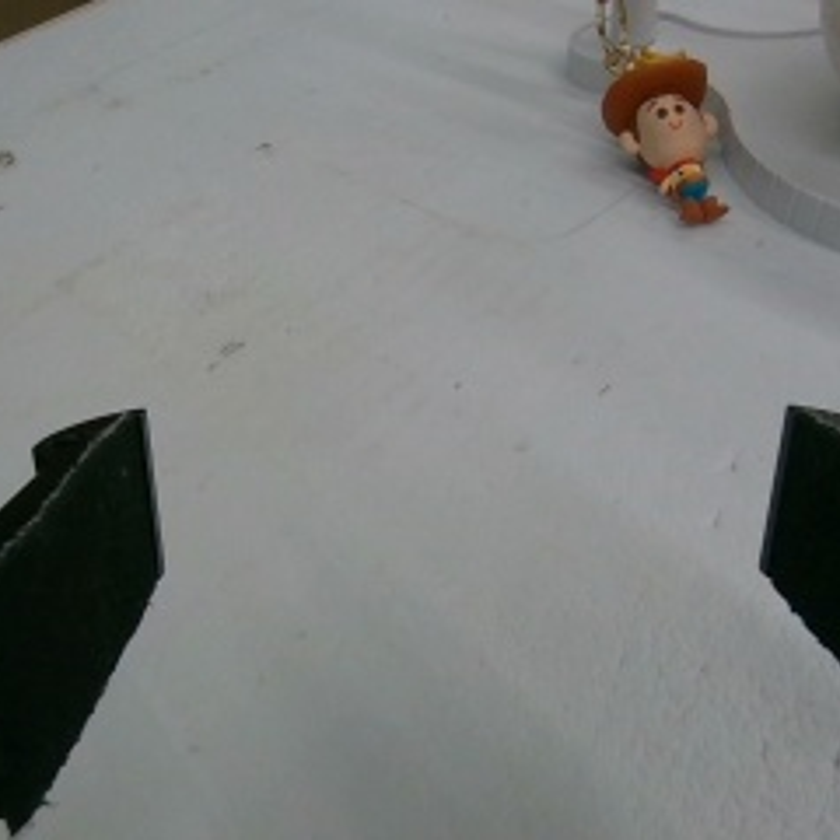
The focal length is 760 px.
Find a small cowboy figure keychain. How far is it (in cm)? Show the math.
Location: (656, 117)
Edge pixels: (603, 118), (700, 106)
Apparent span = sqrt((700 - 603)^2 + (118 - 106)^2) = 98 px
Actual span ≈ 3.6 cm
Distance = focal length * actual span / apparent span = 760 * 3.6 / 98 = 27.9 cm
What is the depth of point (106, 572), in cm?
8.8
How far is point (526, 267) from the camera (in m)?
0.270
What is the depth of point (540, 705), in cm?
16.7
